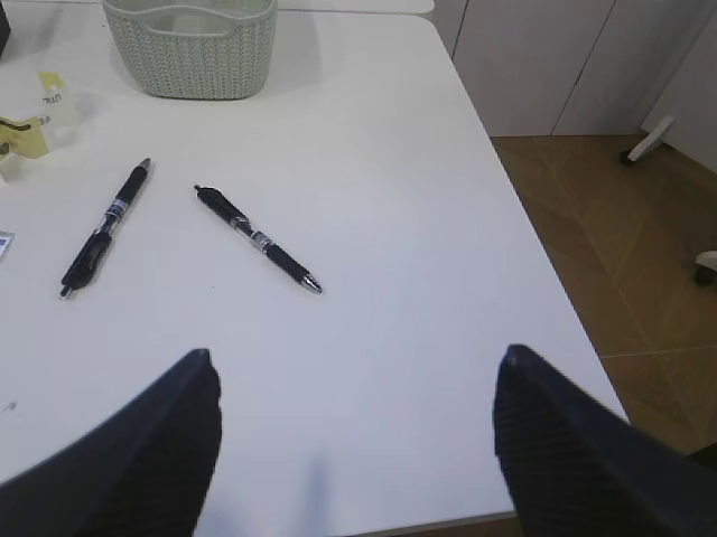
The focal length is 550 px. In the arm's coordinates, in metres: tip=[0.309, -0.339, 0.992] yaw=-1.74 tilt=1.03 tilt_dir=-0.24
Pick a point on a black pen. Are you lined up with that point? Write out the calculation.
Black pen: at (210, 196)
Where the gripper would land if lowered straight down: (298, 525)
Offset right in the picture ≈ -0.082 m
Offset up in the picture ≈ 0.245 m
Picture right, in the arm's axes = (cos(yaw), sin(yaw)) = (cos(-1.74), sin(-1.74)) = (-0.168, -0.986)
Picture up, in the arm's axes = (-sin(yaw), cos(yaw)) = (0.986, -0.168)
Move = offset right × picture right + offset up × picture up = -0.082 × (-0.168, -0.986) + 0.245 × (0.986, -0.168) = (0.255, 0.040) m
New position = tip + move = (0.309, -0.339) + (0.255, 0.040) = (0.564, -0.299) m
Length of the move = √(0.255² + 0.040²) = 0.258 m
Lined up (within 0.02 m)? 0.258 ≥ 0.02, so no
